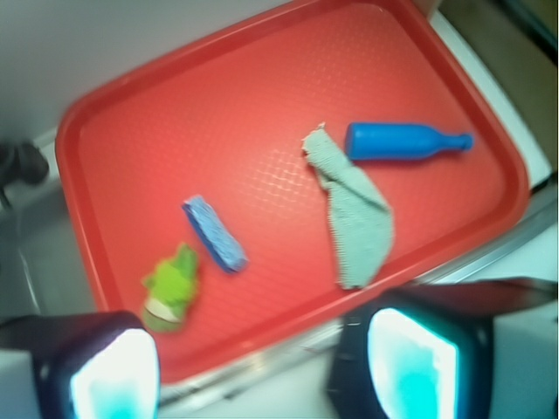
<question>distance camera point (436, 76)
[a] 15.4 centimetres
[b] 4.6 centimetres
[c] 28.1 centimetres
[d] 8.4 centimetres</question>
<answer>c</answer>
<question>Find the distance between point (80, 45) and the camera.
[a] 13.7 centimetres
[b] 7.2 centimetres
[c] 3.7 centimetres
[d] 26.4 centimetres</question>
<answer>d</answer>
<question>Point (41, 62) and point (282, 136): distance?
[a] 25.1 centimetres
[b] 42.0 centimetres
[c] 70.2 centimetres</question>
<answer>a</answer>
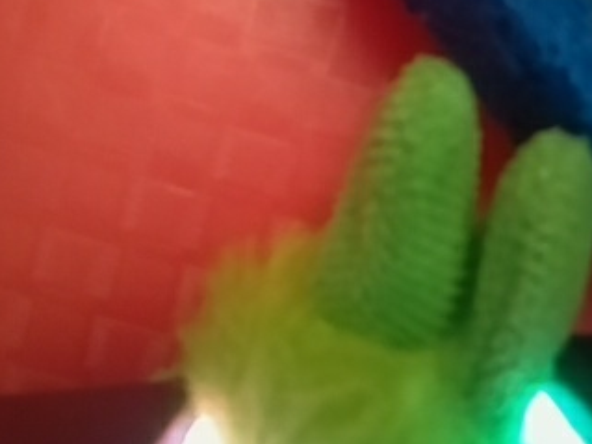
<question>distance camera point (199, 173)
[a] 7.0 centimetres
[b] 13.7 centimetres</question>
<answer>a</answer>
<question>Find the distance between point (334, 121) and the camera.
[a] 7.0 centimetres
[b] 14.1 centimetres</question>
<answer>a</answer>
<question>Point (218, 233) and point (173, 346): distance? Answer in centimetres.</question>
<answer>1.4 centimetres.</answer>
